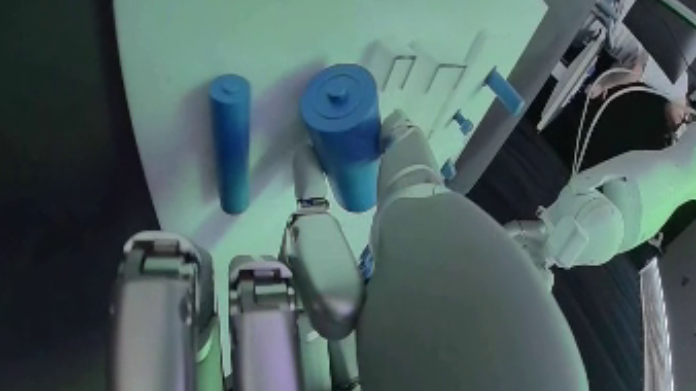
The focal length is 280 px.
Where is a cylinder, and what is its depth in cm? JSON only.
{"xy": [231, 93], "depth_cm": 7.9}
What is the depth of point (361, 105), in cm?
10.6
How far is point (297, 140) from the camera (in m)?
0.135
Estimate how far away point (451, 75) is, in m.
0.169
